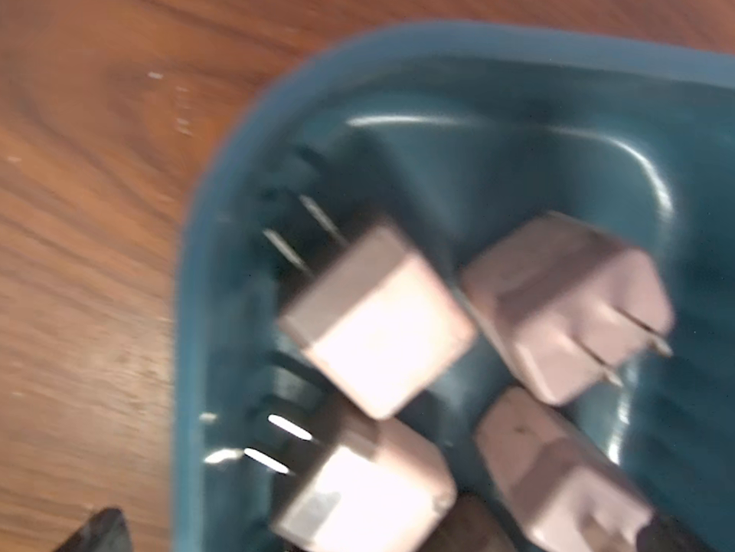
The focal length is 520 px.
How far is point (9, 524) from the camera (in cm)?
16.6
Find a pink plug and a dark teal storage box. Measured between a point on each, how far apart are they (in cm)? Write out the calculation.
Pink plug: at (568, 297), depth ≈ 12.5 cm
Dark teal storage box: at (726, 159), depth ≈ 14.5 cm
Gap in the image plane ≈ 6.1 cm
Depth gap = 14.5 - 12.5 = 2.0 cm
Distance = √(gap in the image plane² + depth gap²) = √(6.1² + 2.0²) = 6.4 cm
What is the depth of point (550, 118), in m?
0.158
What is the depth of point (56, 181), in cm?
14.4
